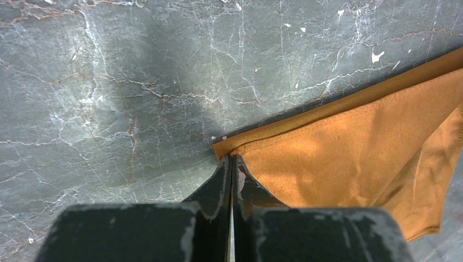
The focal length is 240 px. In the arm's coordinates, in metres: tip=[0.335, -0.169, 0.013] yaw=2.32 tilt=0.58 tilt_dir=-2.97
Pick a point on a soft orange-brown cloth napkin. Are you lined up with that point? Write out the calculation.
Soft orange-brown cloth napkin: at (363, 152)
Where the gripper would land: (230, 158)
Offset right in the image ≈ 0.118 m
Offset up in the image ≈ -0.018 m (measured parallel to the ground, though from here the point appears above the landing spot)
Image right, in the arm's axes = (cos(yaw), sin(yaw)) = (cos(2.32), sin(2.32)) = (-0.681, 0.732)
Image up, in the arm's axes = (-sin(yaw), cos(yaw)) = (-0.732, -0.681)
Move = offset right × image right + offset up × image up = 0.118 × (-0.681, 0.732) + (-0.018) × (-0.732, -0.681) = (-0.067, 0.099) m
Goal = tip + move = (0.335, -0.169) + (-0.067, 0.099) = (0.268, -0.070) m
Distance to move = √((-0.067)² + 0.099²) = 0.120 m
Lined up (within 0.02 m)? 0.120 ≥ 0.02, so no
